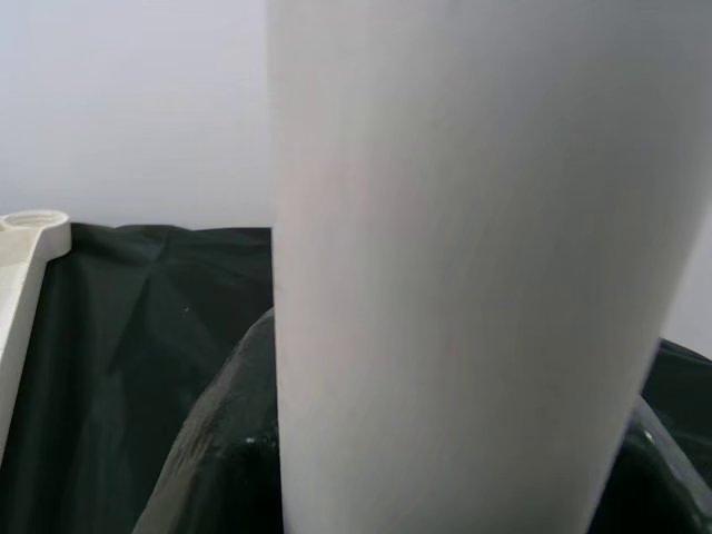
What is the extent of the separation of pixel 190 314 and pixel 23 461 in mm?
198

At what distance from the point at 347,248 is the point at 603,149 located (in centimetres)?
2.8

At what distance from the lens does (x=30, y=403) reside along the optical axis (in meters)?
0.290

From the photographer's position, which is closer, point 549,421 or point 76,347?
point 549,421

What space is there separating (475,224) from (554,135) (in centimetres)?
1.1

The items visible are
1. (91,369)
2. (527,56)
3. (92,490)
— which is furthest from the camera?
(91,369)

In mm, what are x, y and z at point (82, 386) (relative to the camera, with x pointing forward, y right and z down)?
(314, -190, 88)

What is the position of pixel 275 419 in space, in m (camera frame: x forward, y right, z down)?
(0.060, -0.011, 0.021)

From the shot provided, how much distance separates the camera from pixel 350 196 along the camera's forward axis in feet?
0.162

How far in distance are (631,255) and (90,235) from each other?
1.985ft

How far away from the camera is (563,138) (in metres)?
0.044

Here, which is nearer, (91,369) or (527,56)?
(527,56)

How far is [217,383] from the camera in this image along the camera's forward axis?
67 millimetres

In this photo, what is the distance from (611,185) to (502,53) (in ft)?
0.059

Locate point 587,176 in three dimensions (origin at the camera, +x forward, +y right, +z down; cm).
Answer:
(4.6, 2.4, -0.9)

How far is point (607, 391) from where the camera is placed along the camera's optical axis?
2.31 inches

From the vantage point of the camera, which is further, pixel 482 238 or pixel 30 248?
pixel 30 248

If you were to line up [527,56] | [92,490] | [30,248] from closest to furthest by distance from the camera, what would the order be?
[527,56], [92,490], [30,248]

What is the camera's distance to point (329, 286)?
2.12 inches

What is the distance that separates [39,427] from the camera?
27.1 cm

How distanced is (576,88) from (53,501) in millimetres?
288

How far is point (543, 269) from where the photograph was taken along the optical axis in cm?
4.8

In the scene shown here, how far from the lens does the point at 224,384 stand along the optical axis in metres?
0.065
